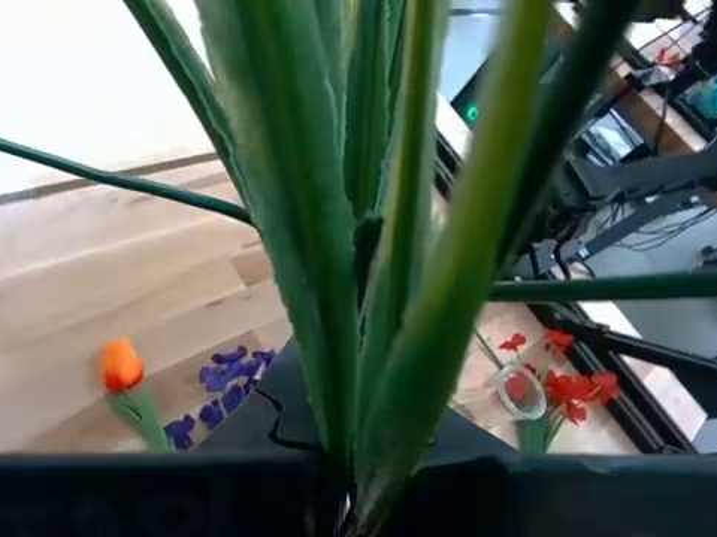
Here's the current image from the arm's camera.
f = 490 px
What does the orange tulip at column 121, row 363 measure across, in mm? 34 millimetres.
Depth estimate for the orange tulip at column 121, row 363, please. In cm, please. 40.7 centimetres.
